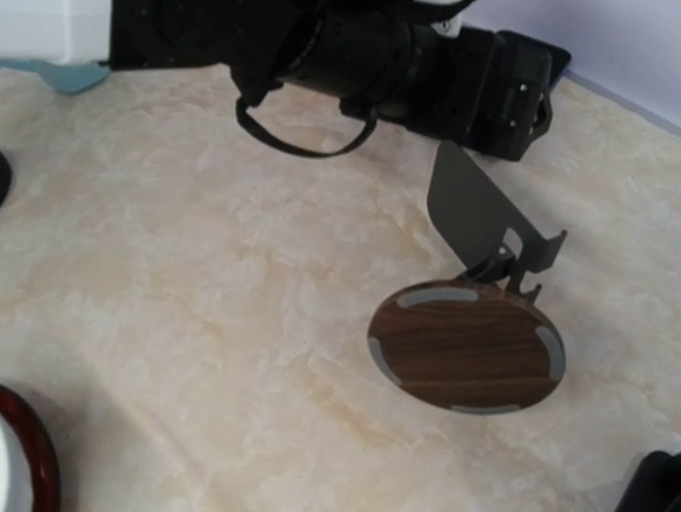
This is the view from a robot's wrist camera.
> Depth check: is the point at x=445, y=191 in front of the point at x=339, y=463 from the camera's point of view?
No.
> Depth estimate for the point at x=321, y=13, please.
About 0.253 meters from the camera.
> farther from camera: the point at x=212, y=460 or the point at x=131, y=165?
The point at x=131, y=165 is deeper.
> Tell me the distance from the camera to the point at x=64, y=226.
0.411 meters or so.
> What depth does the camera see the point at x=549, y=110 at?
About 0.381 meters.
